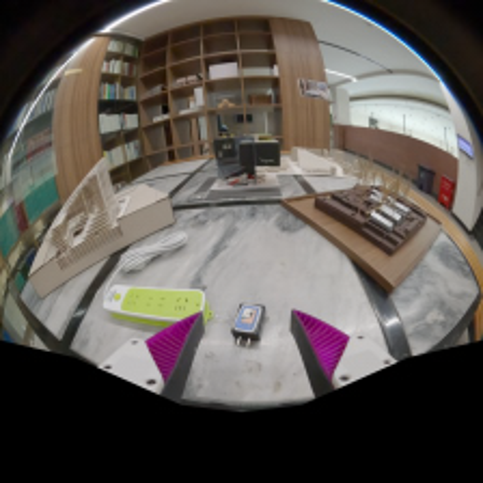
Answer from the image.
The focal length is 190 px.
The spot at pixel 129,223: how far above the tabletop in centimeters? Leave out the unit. 5.9
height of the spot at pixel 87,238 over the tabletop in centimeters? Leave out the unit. 7.6
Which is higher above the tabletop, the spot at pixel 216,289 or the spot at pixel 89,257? spot at pixel 89,257
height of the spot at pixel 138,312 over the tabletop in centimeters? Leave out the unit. 2.9
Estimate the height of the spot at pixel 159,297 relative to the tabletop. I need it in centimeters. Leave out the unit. 2.9
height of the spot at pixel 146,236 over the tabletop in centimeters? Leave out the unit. 0.0
